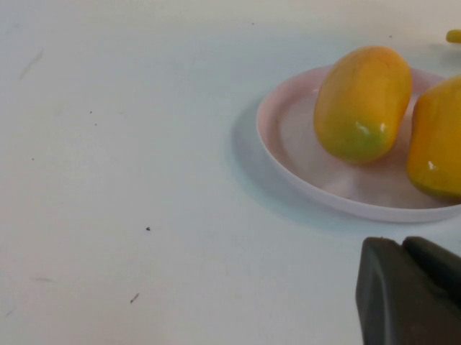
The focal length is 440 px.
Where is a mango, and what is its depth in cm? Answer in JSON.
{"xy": [365, 89], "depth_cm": 28.9}
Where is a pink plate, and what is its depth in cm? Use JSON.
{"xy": [377, 190], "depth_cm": 30.6}
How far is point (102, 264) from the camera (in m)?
0.266
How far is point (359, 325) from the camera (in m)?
0.234
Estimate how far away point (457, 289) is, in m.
0.083
